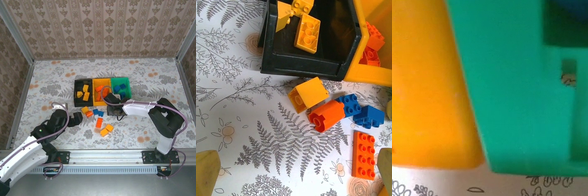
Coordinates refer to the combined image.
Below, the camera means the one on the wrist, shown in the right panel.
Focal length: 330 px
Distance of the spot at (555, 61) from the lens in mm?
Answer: approximately 43 mm
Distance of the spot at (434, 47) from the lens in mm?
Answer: approximately 44 mm
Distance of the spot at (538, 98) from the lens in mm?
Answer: approximately 46 mm
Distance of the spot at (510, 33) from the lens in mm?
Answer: approximately 39 mm
